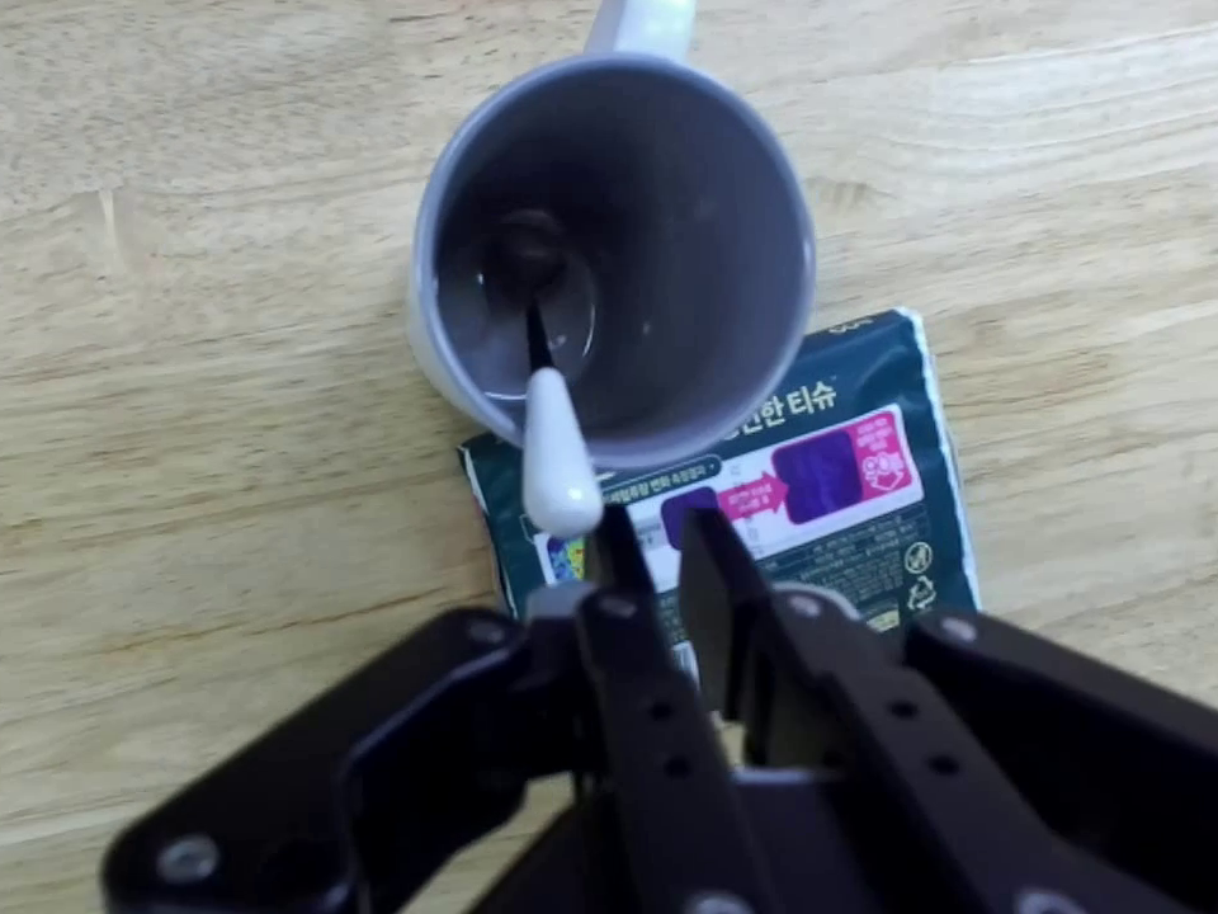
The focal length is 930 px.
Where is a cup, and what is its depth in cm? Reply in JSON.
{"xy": [612, 154], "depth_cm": 23.4}
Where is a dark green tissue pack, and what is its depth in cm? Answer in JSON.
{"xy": [831, 477], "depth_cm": 30.3}
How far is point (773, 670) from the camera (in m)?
0.121
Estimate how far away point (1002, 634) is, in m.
0.120
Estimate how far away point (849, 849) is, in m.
0.087
